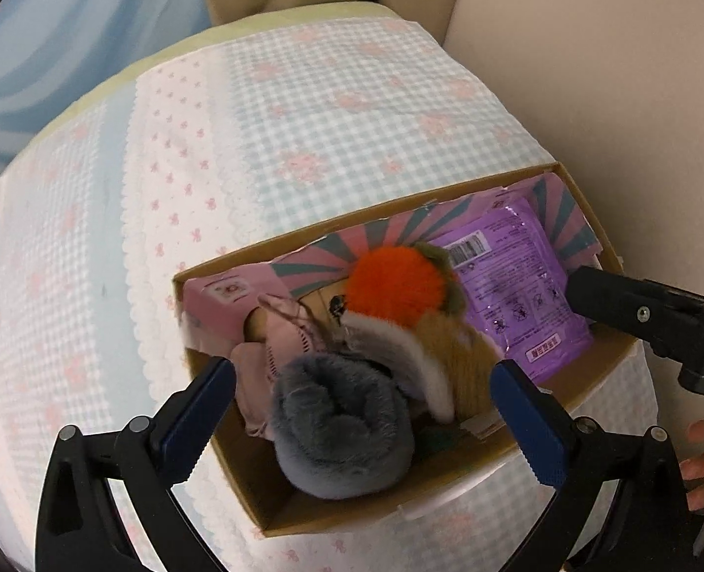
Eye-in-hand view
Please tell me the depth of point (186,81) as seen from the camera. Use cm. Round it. Around 41 cm
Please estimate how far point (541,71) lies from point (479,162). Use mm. Around 299 mm
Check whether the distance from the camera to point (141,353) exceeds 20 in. No
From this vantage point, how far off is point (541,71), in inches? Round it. Around 14 in
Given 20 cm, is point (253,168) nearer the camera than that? No
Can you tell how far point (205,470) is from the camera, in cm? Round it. Around 21 cm
